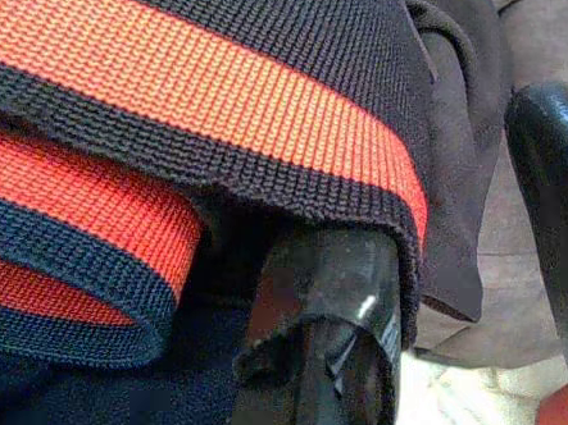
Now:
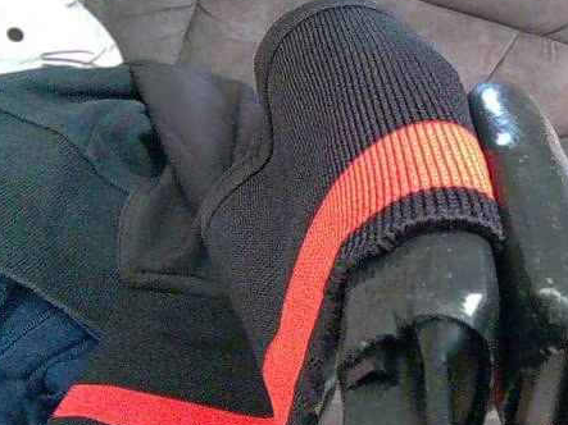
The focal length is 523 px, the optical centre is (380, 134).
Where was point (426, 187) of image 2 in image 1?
moved
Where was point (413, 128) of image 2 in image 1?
moved
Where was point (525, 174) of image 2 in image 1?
on the gripper
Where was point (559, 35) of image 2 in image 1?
out of view
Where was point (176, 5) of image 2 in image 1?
out of view
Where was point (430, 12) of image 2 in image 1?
out of view
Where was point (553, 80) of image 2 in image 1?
out of view
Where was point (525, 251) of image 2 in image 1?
on the gripper
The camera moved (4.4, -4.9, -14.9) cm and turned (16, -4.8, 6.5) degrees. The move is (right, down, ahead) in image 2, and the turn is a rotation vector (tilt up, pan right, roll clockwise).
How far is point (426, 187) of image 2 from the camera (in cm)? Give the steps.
Match in image 1: it moved, so can't triangulate
Estimated depth ≈ 6.1 cm
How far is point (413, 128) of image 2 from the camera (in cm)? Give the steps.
Match in image 1: it moved, so can't triangulate
Estimated depth ≈ 6.8 cm
